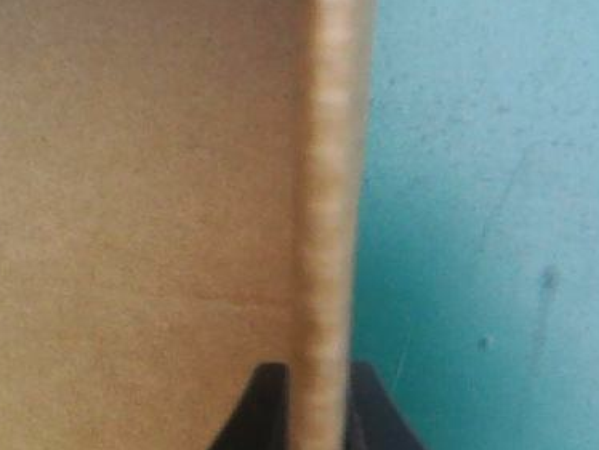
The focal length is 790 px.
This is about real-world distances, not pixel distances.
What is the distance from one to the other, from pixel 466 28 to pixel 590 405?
16.7cm

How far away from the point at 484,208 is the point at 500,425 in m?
0.089

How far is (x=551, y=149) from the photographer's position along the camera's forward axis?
333mm

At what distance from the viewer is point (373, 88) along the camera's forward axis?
0.354 m

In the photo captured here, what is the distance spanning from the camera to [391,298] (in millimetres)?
340

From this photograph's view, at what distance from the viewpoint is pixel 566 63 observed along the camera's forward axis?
33.6 cm

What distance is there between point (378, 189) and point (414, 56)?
0.203 feet

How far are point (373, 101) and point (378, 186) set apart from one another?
1.53 inches

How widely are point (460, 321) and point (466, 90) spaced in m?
0.100

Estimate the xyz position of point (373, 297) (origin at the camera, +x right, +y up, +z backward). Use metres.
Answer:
(0.032, -0.031, -0.342)

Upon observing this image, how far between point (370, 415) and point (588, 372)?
24.4cm

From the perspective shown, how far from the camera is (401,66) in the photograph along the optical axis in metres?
0.353

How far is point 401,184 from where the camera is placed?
1.135 feet

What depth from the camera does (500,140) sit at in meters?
0.338

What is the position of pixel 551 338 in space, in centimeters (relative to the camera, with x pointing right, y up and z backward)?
(10.3, -4.6, -32.3)

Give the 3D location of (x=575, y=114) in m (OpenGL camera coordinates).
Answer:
(0.116, 0.047, -0.333)

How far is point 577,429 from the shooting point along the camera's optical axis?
31.6cm

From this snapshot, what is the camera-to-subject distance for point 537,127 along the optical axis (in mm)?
336
